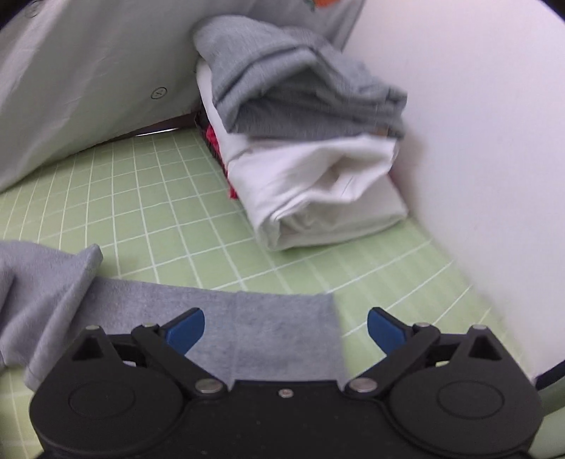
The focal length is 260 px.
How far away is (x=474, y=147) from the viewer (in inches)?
10.45

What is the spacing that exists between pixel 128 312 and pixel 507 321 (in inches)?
18.00

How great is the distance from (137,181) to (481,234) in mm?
482

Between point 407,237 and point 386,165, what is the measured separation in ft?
0.450

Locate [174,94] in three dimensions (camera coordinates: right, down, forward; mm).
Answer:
(-194, -249, 361)

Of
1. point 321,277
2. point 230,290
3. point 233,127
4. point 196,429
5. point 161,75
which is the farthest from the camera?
point 161,75

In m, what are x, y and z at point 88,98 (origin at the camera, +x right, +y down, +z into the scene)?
(-0.296, -0.213, 0.257)

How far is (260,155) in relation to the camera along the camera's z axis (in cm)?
22.5

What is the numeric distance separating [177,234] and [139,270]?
0.198ft

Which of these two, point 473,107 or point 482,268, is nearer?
point 473,107

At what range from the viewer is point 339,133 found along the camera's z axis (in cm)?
24.4

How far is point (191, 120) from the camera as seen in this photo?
42.8 cm

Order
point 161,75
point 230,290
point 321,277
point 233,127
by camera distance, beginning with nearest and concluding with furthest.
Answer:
point 233,127
point 230,290
point 321,277
point 161,75

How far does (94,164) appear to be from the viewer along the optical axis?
325 millimetres

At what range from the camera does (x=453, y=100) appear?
266 mm

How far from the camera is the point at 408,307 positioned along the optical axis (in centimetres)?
26.3

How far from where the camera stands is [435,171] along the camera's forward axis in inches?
12.92

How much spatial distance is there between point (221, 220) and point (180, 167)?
0.131 m

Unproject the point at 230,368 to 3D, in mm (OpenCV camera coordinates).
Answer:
(-46, 98, 183)

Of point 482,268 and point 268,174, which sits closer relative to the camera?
point 268,174

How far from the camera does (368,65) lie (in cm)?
36.0

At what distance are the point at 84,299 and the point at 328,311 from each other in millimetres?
235
